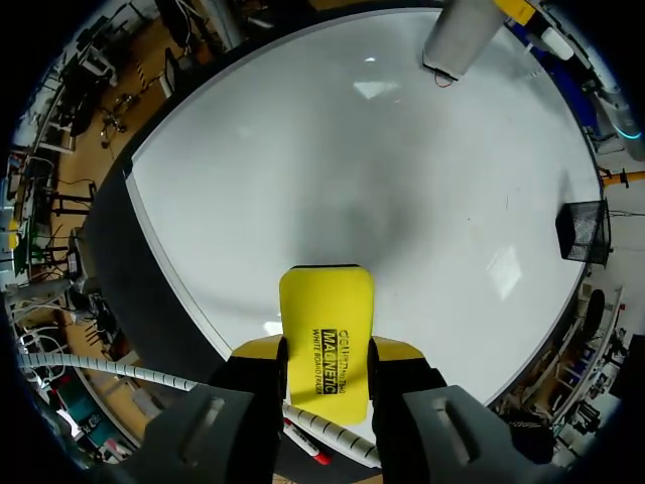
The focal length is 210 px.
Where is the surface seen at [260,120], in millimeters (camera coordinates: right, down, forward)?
(-63, -118, 167)

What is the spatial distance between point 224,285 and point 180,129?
0.178 meters

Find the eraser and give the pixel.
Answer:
(327, 314)

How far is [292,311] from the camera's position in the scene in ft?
0.342

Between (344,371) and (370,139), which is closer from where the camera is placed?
(344,371)

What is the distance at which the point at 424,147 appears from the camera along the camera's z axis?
0.169 metres

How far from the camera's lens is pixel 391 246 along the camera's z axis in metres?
0.175

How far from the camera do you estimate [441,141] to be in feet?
0.554

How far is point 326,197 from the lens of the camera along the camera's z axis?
172 mm

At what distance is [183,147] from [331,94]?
15.9cm

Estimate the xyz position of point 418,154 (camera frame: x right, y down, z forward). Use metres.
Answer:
(0.084, -0.085, 0.170)

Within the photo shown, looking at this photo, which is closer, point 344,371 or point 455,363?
point 344,371

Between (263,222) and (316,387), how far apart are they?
0.132 m

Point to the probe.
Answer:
[459, 41]

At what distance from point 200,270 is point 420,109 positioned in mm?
268

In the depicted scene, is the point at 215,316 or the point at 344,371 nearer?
the point at 344,371

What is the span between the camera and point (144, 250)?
17.1 cm

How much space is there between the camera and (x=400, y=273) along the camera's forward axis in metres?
0.176

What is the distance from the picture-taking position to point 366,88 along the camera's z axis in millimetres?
165
